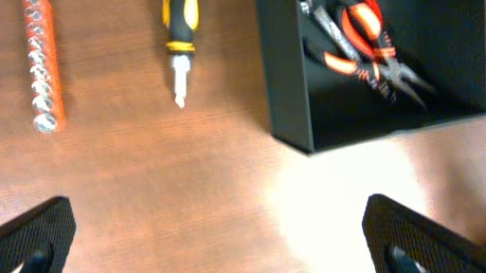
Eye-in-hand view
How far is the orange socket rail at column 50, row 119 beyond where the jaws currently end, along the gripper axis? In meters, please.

approx. 0.164 m

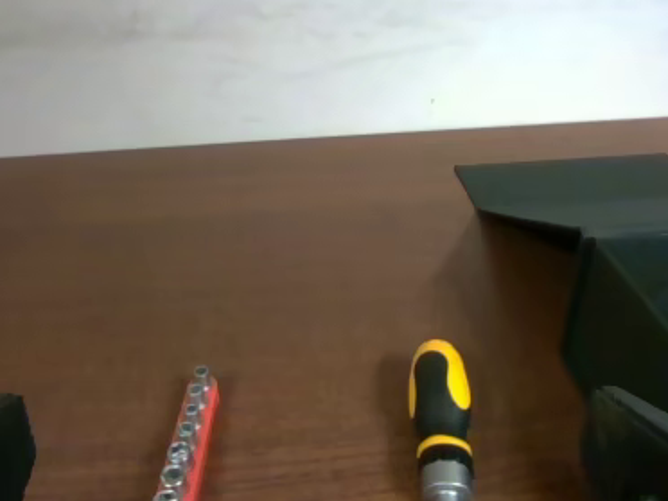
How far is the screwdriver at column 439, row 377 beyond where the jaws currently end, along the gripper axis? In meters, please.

approx. 0.153 m

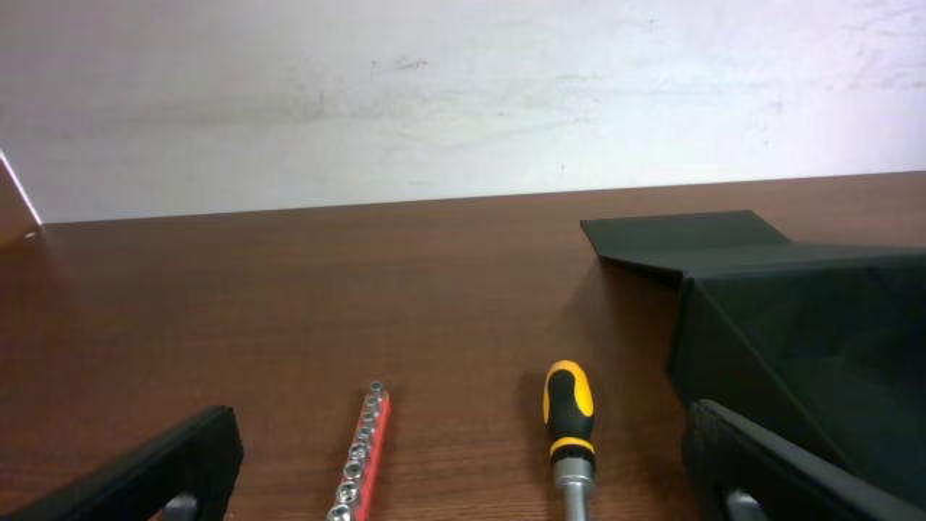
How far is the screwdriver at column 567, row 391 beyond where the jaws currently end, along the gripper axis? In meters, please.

approx. 0.153 m

